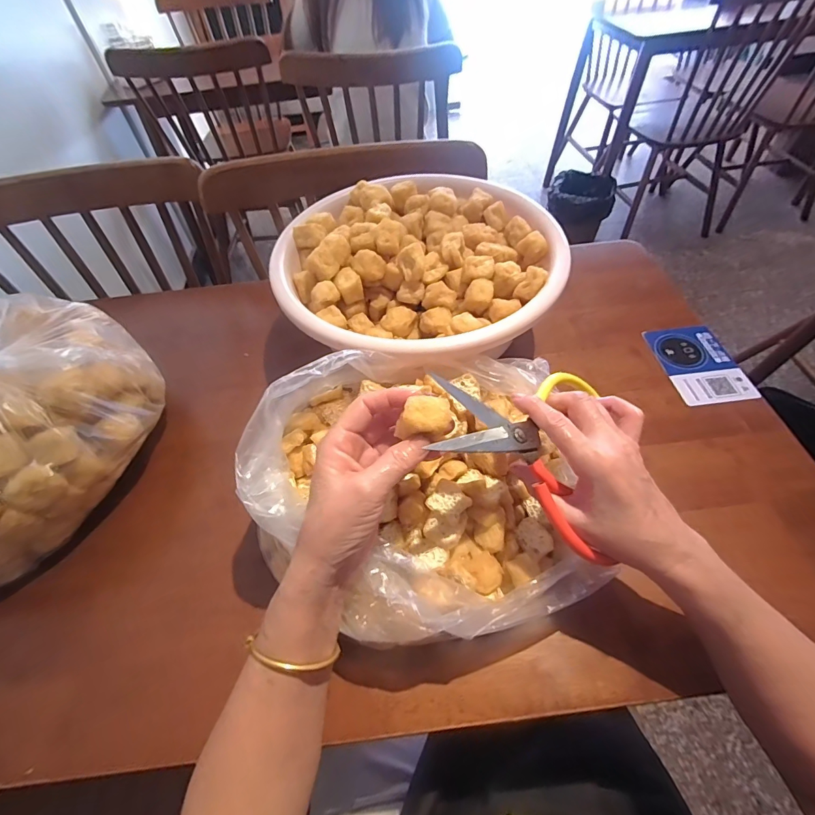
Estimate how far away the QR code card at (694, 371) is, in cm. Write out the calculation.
Edge pixels: (644, 333), (761, 396)
Physical span: about 16.7 cm
Span in pixels = sqrt((761 - 644)^2 + (396 - 333)^2) = 133 px
Focal length: about 400 px
Distance from the camera = focal length * physical span / span in pixels = 400 * 16.7 / 133 = 50.2 cm
